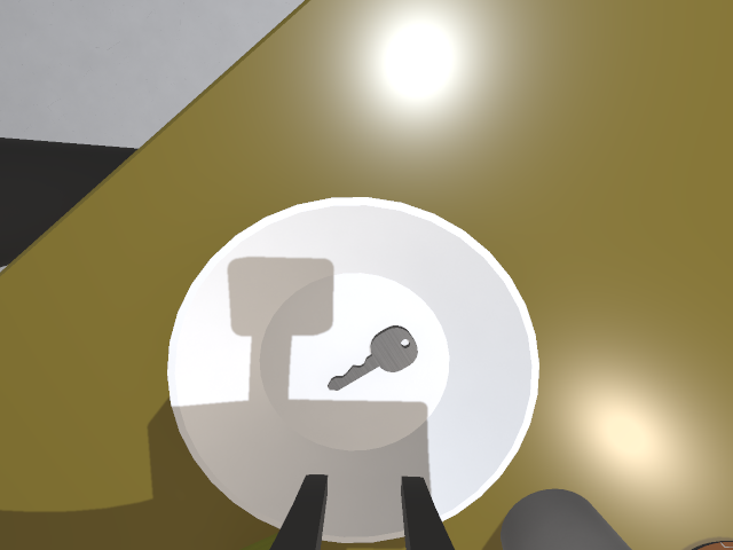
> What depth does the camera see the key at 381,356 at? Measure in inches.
Roughly 8.3 inches.
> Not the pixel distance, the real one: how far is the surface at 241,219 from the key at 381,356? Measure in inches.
Roughly 3.3 inches.
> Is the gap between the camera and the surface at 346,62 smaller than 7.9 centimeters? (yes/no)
No.
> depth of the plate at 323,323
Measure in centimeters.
Roughly 21.1 centimeters.
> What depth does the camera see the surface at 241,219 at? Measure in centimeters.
Roughly 20.5 centimeters.
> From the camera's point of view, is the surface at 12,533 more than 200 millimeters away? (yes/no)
Yes.
